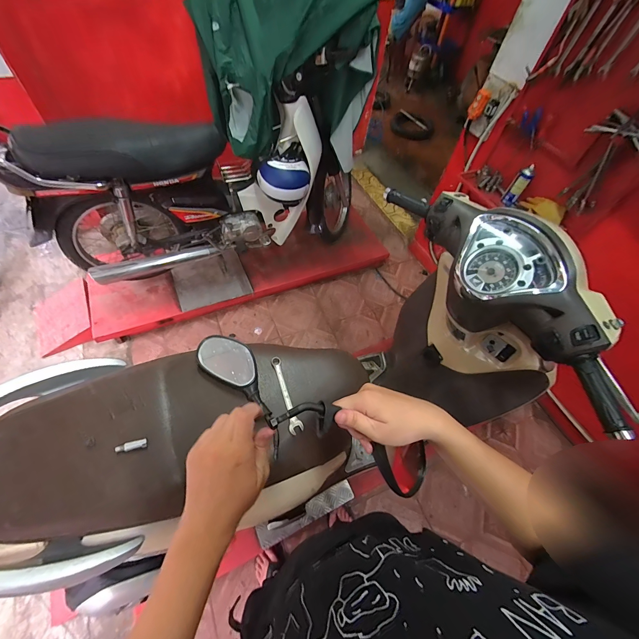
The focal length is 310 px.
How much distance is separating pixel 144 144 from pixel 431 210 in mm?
1094

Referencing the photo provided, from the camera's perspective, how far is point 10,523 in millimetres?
443

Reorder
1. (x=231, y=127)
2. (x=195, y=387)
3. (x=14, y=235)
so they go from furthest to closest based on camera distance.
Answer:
(x=14, y=235) → (x=231, y=127) → (x=195, y=387)

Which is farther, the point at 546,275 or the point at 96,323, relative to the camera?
the point at 96,323

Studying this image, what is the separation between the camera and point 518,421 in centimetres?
162.3

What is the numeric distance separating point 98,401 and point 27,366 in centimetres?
147.4

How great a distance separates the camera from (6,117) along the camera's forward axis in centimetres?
144.2

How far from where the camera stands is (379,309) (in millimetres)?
1953

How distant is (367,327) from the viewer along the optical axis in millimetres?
1872

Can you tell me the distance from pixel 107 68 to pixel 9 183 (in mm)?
1181

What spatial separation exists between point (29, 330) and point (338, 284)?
1.71 m

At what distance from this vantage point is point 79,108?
5.851 ft

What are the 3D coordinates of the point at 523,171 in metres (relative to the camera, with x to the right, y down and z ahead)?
(0.900, -0.651, 1.359)

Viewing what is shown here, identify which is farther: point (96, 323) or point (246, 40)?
point (96, 323)

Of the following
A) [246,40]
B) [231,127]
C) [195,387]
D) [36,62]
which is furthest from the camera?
[36,62]

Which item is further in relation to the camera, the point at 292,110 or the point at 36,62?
the point at 36,62

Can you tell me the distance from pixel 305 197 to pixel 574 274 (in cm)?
129.2

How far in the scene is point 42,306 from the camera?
167.0 centimetres

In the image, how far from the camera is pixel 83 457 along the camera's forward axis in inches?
19.96

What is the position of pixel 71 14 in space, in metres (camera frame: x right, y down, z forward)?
(-1.217, -1.497, 1.514)

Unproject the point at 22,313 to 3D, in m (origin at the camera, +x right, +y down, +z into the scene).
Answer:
(-1.623, -0.033, 1.686)

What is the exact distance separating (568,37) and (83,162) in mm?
1785

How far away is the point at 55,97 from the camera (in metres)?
1.68
